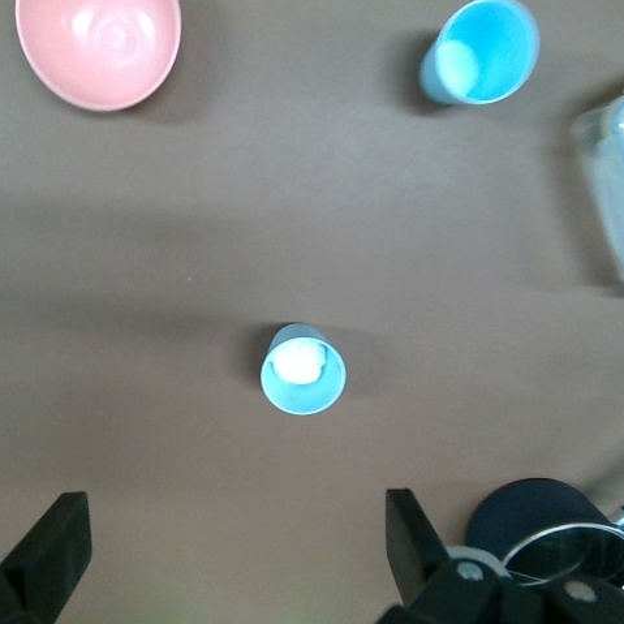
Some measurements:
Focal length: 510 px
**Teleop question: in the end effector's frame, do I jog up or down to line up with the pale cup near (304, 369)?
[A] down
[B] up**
[A] down

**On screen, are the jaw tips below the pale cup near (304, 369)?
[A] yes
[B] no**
[A] yes

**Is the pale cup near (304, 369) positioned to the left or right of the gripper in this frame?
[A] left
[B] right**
[B] right

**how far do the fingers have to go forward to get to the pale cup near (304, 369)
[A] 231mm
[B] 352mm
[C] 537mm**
[B] 352mm

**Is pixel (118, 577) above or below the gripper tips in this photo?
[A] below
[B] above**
[A] below

